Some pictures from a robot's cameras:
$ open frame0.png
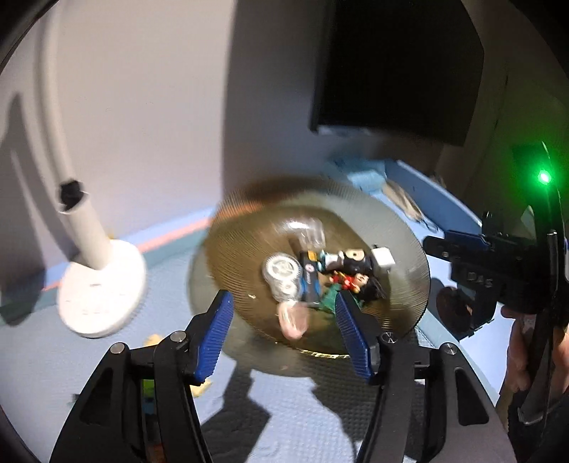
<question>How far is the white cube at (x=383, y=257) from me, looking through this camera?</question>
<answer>26.3 centimeters</answer>
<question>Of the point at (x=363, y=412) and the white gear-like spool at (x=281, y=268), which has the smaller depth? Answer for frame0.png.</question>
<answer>the point at (x=363, y=412)</answer>
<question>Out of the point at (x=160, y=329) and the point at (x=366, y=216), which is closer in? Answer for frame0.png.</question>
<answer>the point at (x=160, y=329)</answer>
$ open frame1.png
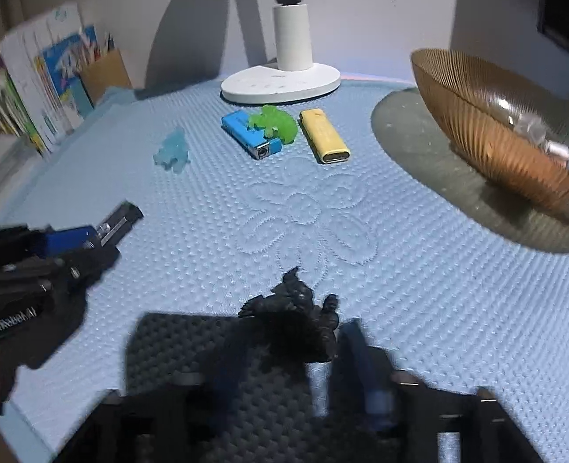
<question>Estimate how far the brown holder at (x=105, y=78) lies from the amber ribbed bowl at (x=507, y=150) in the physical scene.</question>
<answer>61.0 centimeters</answer>
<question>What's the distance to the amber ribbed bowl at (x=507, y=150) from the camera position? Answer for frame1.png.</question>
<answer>11.6 centimeters</answer>
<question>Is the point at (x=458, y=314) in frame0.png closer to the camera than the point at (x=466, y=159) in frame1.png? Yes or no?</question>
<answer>no</answer>
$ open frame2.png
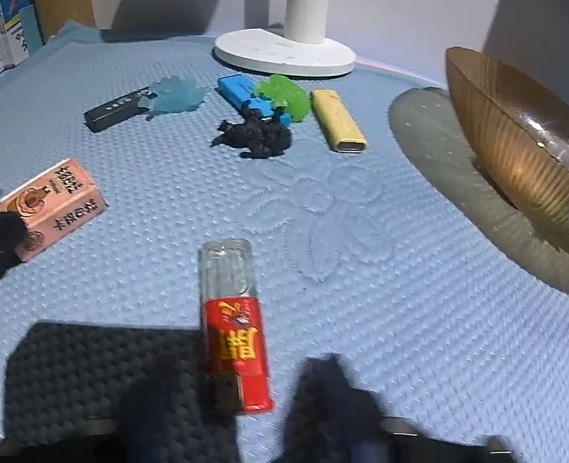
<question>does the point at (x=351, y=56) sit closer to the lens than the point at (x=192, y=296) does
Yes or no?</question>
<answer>no</answer>
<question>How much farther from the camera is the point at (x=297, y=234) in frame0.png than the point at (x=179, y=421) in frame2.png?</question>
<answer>22.2 centimeters</answer>
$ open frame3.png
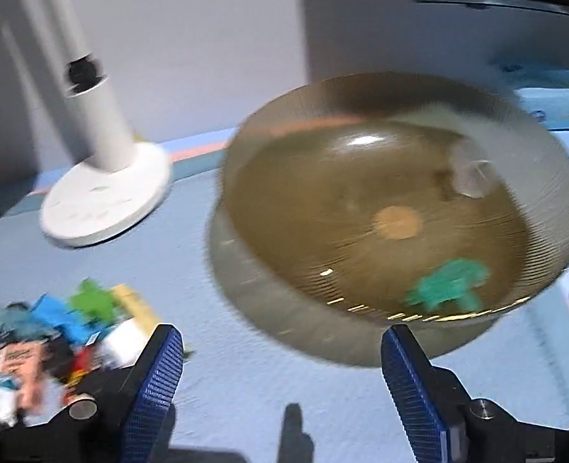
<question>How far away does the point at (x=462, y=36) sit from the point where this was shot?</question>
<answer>39.2 centimeters</answer>
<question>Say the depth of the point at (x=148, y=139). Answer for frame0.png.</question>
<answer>23.7 centimeters</answer>
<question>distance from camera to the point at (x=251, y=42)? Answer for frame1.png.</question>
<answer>37.7 centimeters</answer>
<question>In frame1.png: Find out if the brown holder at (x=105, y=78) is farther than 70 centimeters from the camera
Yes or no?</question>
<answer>no</answer>
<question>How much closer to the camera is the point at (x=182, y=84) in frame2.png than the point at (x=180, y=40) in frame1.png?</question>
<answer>15.1 centimeters</answer>
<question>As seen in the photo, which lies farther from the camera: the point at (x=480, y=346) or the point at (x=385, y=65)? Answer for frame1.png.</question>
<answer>the point at (x=385, y=65)</answer>
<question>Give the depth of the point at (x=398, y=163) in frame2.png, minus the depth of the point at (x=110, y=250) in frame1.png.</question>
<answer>6.6 centimeters</answer>
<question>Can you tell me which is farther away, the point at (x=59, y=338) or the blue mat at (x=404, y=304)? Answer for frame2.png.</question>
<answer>the blue mat at (x=404, y=304)</answer>
